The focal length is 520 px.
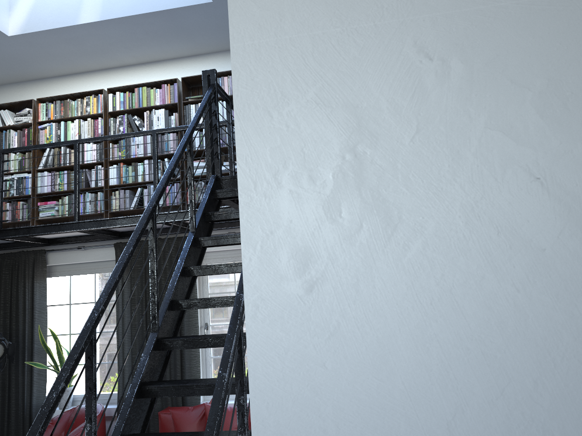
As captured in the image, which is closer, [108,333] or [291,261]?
[291,261]

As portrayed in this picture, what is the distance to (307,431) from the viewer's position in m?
0.86

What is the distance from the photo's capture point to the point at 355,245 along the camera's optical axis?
880 millimetres

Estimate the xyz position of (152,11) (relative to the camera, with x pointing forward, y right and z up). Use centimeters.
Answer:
(506, -137, 205)

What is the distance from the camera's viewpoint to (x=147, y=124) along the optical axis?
19.0 feet

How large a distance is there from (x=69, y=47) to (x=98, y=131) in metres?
0.96

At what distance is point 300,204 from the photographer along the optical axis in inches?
35.7

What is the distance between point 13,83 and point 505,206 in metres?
7.02

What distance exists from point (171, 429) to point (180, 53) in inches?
161

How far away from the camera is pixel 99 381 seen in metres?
5.94

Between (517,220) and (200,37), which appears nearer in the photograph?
(517,220)

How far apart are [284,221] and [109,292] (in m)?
1.38

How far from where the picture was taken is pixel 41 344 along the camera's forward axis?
5.68 m

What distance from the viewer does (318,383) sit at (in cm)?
86

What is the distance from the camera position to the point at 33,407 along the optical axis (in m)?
5.74

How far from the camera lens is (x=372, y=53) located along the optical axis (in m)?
0.91

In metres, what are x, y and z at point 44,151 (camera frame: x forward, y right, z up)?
(6.12, -2.92, 0.79)

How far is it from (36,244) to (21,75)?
208 cm

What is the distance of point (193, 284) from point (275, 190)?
2.15 metres

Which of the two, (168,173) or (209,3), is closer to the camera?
(168,173)

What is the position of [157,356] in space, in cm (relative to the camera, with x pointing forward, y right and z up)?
(245, -63, -65)

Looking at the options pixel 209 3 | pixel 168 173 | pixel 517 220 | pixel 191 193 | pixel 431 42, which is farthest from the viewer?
pixel 209 3

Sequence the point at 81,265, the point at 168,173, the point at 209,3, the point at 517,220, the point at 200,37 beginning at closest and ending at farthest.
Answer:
the point at 517,220 → the point at 168,173 → the point at 209,3 → the point at 200,37 → the point at 81,265
